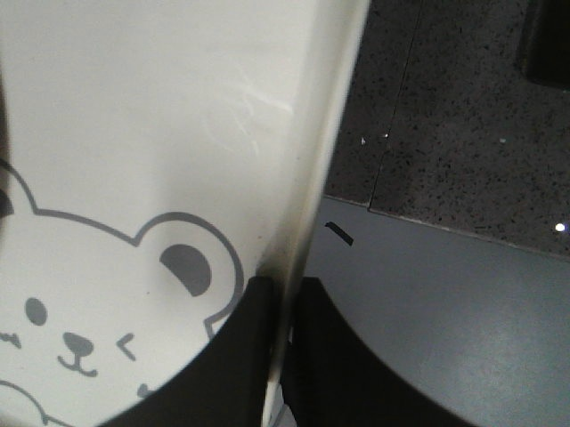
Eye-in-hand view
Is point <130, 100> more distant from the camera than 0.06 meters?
Yep.
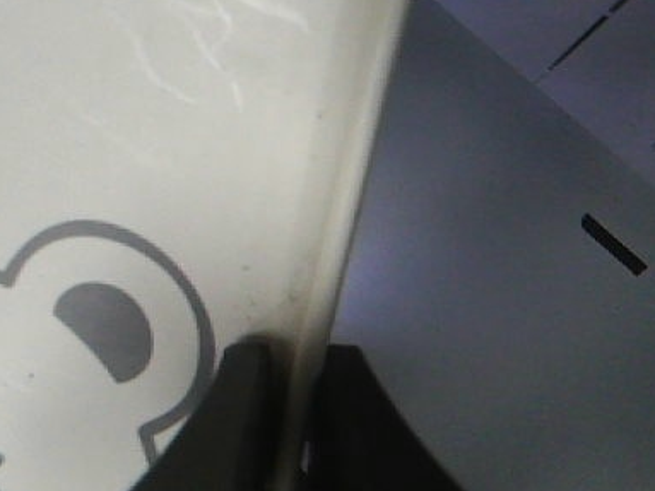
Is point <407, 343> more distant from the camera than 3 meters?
Nope.
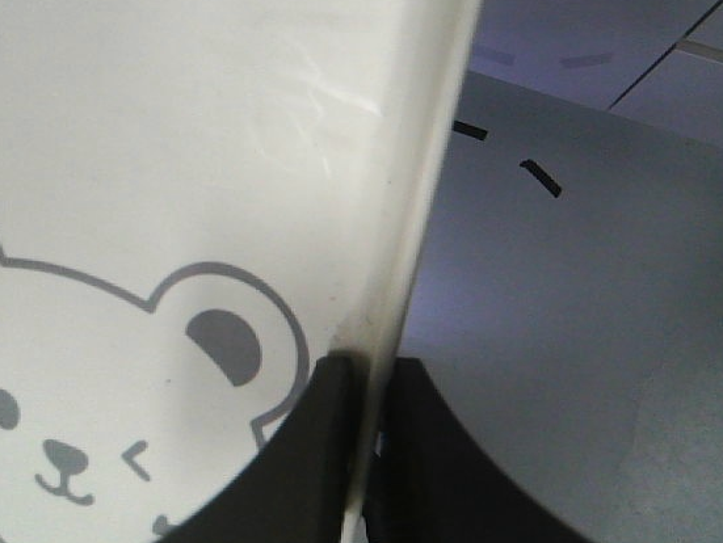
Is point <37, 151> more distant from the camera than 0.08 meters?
Yep.
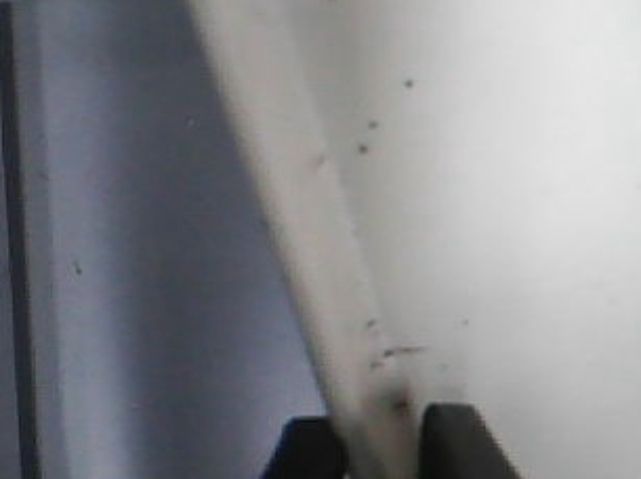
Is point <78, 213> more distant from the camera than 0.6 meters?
Yep.
